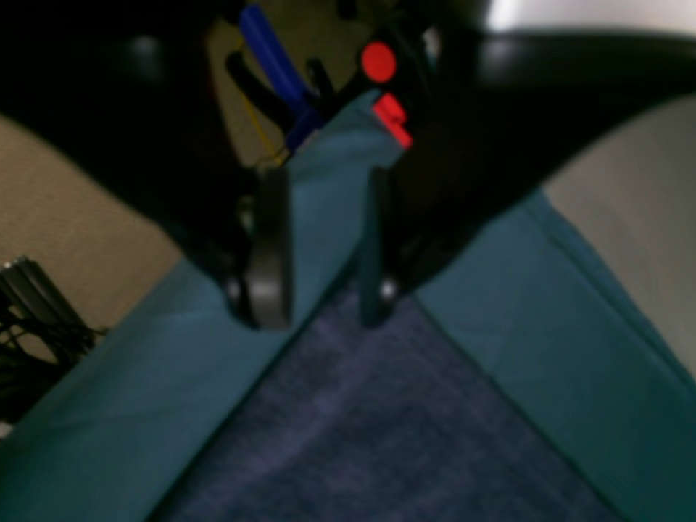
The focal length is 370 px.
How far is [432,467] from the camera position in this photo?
0.23 m

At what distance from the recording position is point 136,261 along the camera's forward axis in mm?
812

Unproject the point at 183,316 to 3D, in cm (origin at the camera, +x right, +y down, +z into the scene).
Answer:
(-7.8, 2.7, 17.5)

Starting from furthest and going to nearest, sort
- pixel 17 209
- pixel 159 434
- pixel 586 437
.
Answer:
pixel 17 209
pixel 586 437
pixel 159 434

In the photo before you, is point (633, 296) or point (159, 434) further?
point (633, 296)

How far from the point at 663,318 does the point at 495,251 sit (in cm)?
22.9

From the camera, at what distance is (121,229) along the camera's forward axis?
0.81 metres

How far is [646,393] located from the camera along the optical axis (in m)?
0.36

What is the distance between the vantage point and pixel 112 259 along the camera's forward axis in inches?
31.06

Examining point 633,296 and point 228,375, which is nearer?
point 228,375

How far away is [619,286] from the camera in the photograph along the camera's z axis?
0.36 m

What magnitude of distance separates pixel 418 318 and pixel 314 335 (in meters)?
0.08

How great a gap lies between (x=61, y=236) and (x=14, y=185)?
0.418 feet

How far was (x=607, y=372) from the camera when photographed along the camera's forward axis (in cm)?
33.7

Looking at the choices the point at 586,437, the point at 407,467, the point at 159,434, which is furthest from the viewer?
the point at 586,437

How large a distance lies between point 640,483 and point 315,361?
0.31 meters

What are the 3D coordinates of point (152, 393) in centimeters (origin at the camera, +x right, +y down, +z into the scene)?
(-8.5, 5.8, 16.2)

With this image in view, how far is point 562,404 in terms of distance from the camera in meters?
0.30

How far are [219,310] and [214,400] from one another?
0.04 metres

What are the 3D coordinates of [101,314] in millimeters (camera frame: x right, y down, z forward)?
(-508, 110, 763)

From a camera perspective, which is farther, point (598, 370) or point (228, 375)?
point (598, 370)

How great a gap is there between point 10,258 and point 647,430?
0.97 meters

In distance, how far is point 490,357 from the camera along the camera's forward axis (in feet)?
0.90
